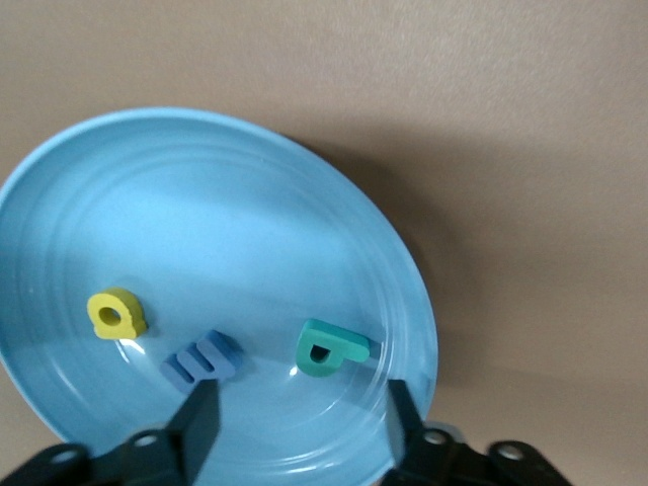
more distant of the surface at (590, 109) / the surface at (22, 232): the surface at (22, 232)
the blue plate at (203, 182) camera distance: 16.2 centimeters
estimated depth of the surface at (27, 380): 19.0 centimeters
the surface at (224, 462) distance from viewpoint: 21.2 centimeters
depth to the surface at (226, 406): 20.5 centimeters
